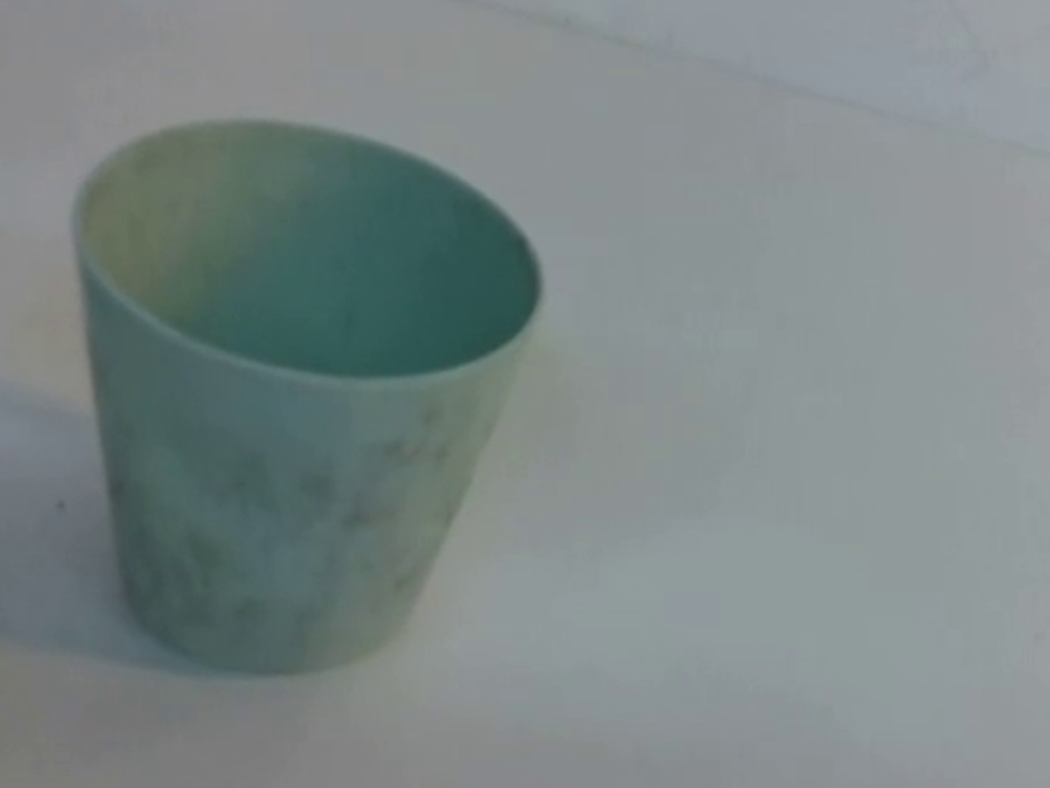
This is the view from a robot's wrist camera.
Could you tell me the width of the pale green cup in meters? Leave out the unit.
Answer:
0.073
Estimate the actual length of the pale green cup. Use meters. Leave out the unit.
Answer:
0.106
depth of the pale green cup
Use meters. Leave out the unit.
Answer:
0.226
